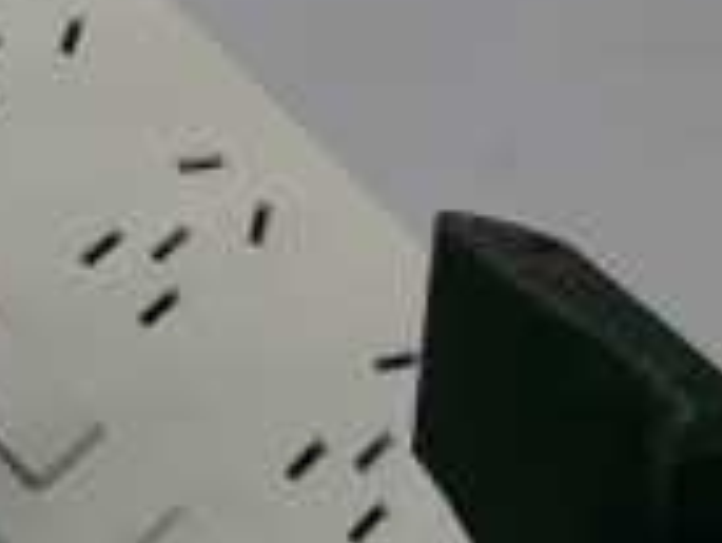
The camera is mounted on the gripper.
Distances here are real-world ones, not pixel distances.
Q: Checking: how far is the spot at pixel column 245, row 408 from the spot at pixel column 86, row 139? Reply in plain English.
A: About 4.9cm.
Q: Of the two, the spot at pixel column 176, row 535 and the spot at pixel column 134, row 55, which is closest to the camera? Reply in plain English.
A: the spot at pixel column 176, row 535
Q: camera to the spot at pixel column 86, row 139 distance pls
Reply in plain English.
A: Its depth is about 17.5cm.
Q: Work out which of the spot at pixel column 714, row 50 and the spot at pixel column 245, row 408 is closer to the camera. Reply in plain English.
A: I'd say the spot at pixel column 245, row 408.
Q: What's the distance between the spot at pixel column 176, row 535 and the spot at pixel column 134, row 55? Reply in plain English.
A: Best guess: 7.9cm.
Q: From the camera, how far is the spot at pixel column 513, row 371? Reply in plain English.
A: Somewhere near 10.1cm.
Q: Can you estimate how far the spot at pixel column 513, row 371 is from the spot at pixel column 714, row 50? Reply in plain English.
A: About 19.4cm apart.
